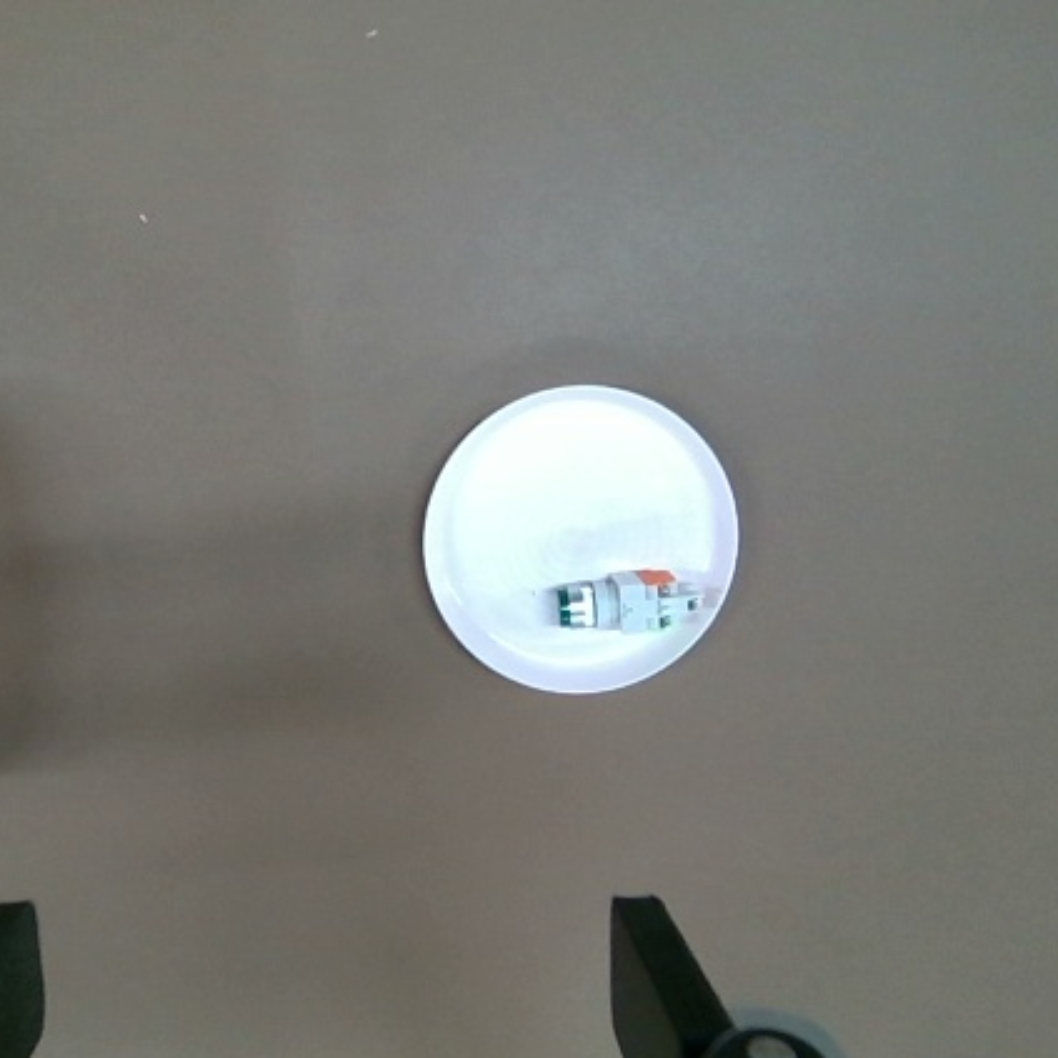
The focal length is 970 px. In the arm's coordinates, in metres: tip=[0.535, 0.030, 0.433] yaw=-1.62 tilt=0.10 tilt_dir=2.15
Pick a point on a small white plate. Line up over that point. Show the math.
Small white plate: at (581, 483)
Where the gripper would land: (426, 538)
Error right in the image ≈ 0.093 m
Error up in the image ≈ 0.032 m
Image right, in the arm's axes = (cos(yaw), sin(yaw)) = (cos(-1.62), sin(-1.62)) = (-0.049, -0.999)
Image up, in the arm's axes = (-sin(yaw), cos(yaw)) = (0.999, -0.049)
Move = error right × image right + error up × image up = 0.093 × (-0.049, -0.999) + 0.032 × (0.999, -0.049) = (0.027, -0.094) m
Goal = tip + move = (0.535, 0.030) + (0.027, -0.094) = (0.562, -0.064) m
Length of the move = √(0.027² + (-0.094)²) = 0.098 m
Lined up before moving (within 0.02 m)? 0.098 ≥ 0.02, so no
